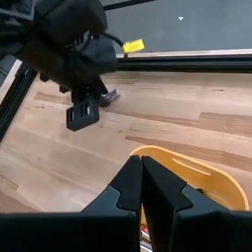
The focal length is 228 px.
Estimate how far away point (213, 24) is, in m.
1.50
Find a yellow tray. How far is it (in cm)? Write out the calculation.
Position in the image: (202, 171)
Edge pixels: (144, 145), (248, 202)
Apparent size = √((248 - 144)² + (202 - 145)²) = 119 px
Actual size ≈ 12.3 cm
Distance from the camera = focal length · actual size / apparent size = 228 · 12.3 / 119 = 23.6 cm
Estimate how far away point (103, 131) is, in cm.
44.0
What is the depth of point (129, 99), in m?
0.44
